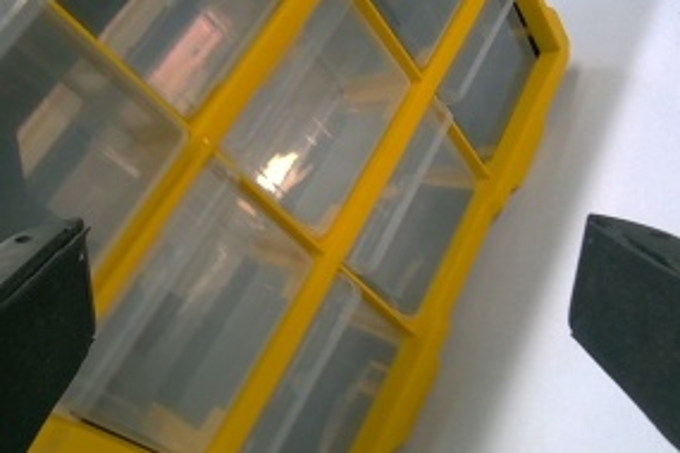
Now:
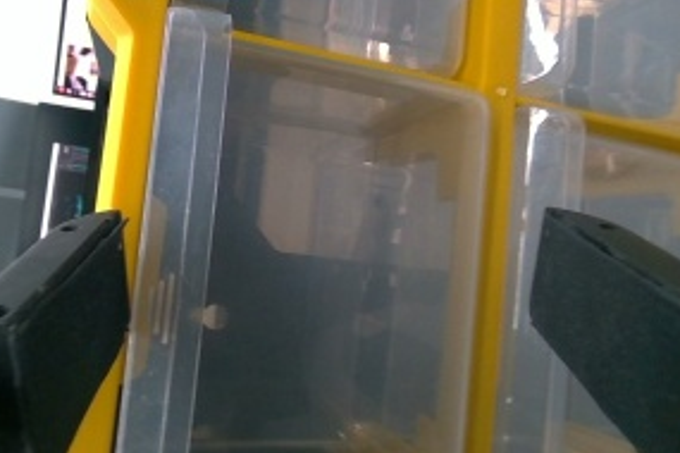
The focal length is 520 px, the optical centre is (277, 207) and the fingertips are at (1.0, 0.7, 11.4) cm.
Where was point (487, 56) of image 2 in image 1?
[209, 117]
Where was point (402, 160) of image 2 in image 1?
[130, 162]
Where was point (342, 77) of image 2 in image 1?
[128, 89]
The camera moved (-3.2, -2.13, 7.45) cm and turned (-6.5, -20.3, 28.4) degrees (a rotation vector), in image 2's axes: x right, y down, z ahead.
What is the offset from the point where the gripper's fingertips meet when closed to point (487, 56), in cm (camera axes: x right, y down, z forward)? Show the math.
Same point in image 1: (209, 117)
Lens distortion: small
Corrected for the turn = (209, 117) rotated by (6.5, 20.3, -28.4) degrees = (338, 55)
Disparity in x = 338 − 487 = -149 px
Pixels from centre = 338 − 277 = 61 px
Depth = (focal length × move right − pixels from centre × move ahead) / disparity = (520 × (-3.2) − 61 × 7.45) / (-149) = (-1664 − 454.45) / (-149) = -2118.45 / (-149) = 14.2 cm
Right of the camera = (x − centre x) × depth / focal length = (487 − 277) × 14.2 / 520 = 5.7 cm
Down from the camera = (y − centre y) × depth / focal length = (56 − 207) × 14.2 / 520 = -4.1 cm
Offset = (right, down, depth) − fingertips = (5.7, -4.1, 14.2) − (1.0, 0.7, 11.4) = (4.7, -4.8, 2.8) cm
Would the fingertips close on that exact spot? no
